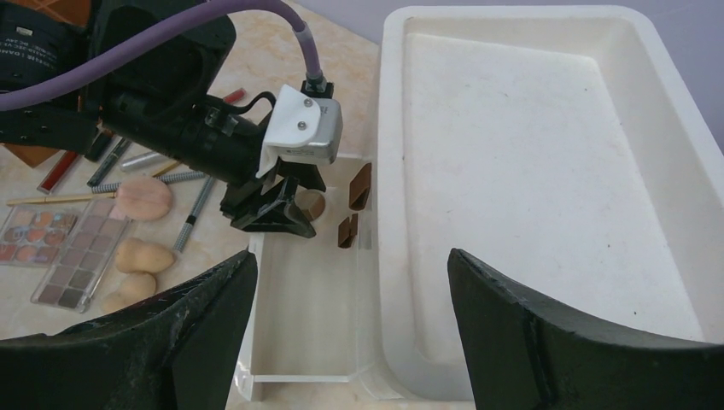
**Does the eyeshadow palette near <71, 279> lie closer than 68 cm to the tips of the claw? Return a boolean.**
True

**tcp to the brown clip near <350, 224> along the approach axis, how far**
Approximately 11.7 cm.

